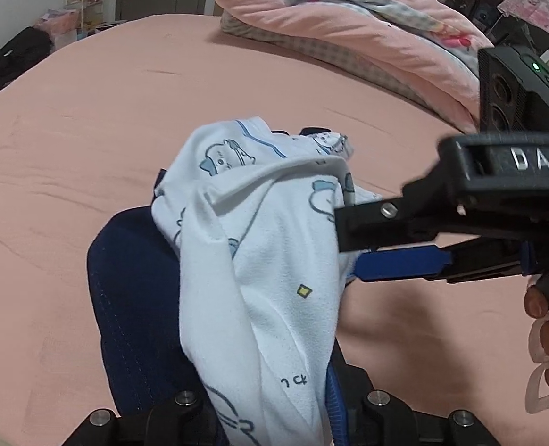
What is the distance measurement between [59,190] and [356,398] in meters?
0.326

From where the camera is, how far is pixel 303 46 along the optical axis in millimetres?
752

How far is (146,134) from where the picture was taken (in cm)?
33.8

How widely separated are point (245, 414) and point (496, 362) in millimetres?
305

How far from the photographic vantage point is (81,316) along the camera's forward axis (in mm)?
181

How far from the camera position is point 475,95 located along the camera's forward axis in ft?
2.107

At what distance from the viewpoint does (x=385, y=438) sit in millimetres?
54

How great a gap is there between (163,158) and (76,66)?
0.483 m

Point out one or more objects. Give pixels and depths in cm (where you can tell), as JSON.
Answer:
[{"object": "black bag", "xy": [13, 60]}, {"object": "white garment", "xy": [265, 274]}, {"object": "rolled pink quilt", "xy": [331, 24], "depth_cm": 66.5}, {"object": "folded navy garment", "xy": [128, 302]}, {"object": "pink bed sheet", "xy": [48, 179], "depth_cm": 25.6}]

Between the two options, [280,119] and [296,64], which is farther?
[296,64]

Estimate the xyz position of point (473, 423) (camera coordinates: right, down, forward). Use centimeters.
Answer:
(5.8, 5.4, 5.3)

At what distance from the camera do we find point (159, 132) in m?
0.345

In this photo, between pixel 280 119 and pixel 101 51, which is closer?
pixel 280 119

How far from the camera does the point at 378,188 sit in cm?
36.7

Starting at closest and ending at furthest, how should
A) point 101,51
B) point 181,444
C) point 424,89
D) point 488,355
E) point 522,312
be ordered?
point 181,444
point 488,355
point 522,312
point 101,51
point 424,89

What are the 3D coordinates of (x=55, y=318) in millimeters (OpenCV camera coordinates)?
(-175, 68, 172)

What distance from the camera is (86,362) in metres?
0.160

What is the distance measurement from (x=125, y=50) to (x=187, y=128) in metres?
0.469
